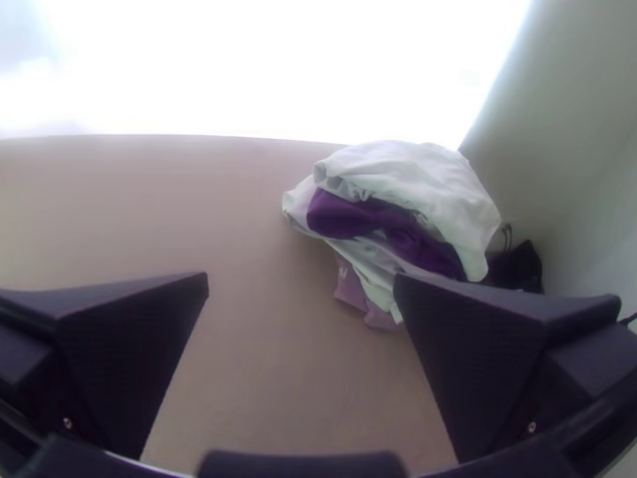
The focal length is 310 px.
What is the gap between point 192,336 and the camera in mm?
373

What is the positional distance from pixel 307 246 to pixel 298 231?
3.1 centimetres

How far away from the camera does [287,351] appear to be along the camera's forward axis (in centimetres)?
38.8

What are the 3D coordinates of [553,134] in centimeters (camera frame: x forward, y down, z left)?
(82.0, -34.5, -87.2)

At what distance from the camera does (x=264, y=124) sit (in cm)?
79.1

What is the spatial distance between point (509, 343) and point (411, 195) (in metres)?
0.32

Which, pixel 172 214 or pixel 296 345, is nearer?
pixel 296 345

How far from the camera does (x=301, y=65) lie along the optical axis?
649mm

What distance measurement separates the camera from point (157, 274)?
409 mm

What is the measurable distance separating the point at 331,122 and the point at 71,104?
0.83 metres

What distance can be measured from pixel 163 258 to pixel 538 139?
3.850 ft

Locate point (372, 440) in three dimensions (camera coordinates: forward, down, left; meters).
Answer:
(0.335, 0.269, -0.073)

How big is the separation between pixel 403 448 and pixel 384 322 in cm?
19.0

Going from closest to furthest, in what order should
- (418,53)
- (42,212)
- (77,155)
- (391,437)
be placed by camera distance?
(391,437), (42,212), (77,155), (418,53)

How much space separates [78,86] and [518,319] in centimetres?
102.7

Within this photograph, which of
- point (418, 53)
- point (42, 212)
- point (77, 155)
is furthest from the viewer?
point (418, 53)

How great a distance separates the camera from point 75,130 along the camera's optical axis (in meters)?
0.72

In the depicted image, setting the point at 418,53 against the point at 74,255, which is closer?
the point at 74,255

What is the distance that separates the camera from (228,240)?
1.523ft

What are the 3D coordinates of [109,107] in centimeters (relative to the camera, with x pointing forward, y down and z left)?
(68.0, -37.2, 62.0)

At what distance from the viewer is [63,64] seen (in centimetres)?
52.4

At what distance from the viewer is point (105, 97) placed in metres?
0.65

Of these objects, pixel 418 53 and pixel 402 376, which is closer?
pixel 402 376
